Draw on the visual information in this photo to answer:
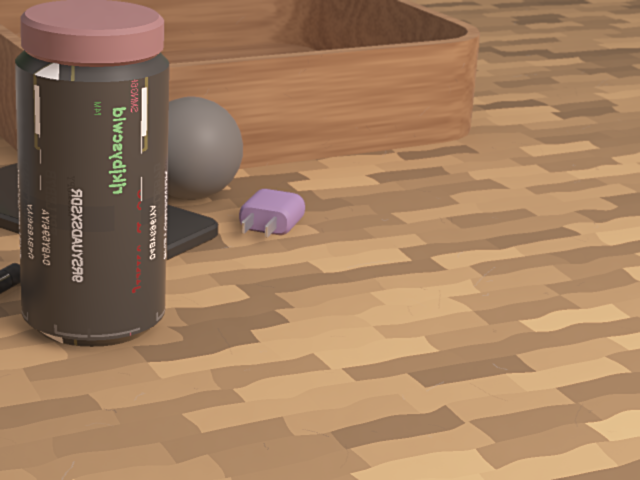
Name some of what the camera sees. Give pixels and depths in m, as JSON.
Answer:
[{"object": "jar", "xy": [92, 170], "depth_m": 0.571}, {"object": "ball", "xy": [201, 148], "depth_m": 0.749}]

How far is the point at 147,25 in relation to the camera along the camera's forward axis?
0.567m

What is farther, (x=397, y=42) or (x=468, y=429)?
(x=397, y=42)

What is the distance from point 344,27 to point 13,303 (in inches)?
18.98

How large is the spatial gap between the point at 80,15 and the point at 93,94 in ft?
0.126

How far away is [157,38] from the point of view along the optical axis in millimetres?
574

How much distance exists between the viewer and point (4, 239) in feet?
2.342

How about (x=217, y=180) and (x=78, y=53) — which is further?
(x=217, y=180)

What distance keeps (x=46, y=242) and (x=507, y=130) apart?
1.418ft

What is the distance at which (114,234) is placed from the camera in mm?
584

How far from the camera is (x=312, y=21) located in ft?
3.597

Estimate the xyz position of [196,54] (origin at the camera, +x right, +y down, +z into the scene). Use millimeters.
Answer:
(-94, -141, 1067)

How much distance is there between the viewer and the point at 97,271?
0.588 metres

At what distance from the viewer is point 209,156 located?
0.751 meters

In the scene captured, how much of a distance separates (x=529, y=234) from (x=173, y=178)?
19.5cm

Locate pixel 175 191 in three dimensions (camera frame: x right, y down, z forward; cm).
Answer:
(-7.8, -2.6, 76.4)

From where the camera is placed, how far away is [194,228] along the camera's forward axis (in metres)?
0.720

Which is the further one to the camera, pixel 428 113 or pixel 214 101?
pixel 428 113
